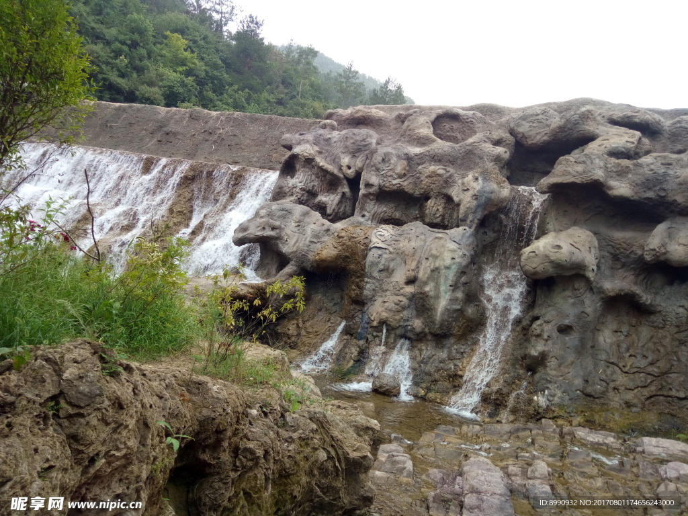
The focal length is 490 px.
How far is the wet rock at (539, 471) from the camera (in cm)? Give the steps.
Opposite edges: (527, 471), (551, 471)
Real span ≈ 28.3 cm
Apparent span = 551 − 527 = 24 px
Distance = focal length × real span / apparent span = 490 × 28.3 / 24 = 577.8 cm
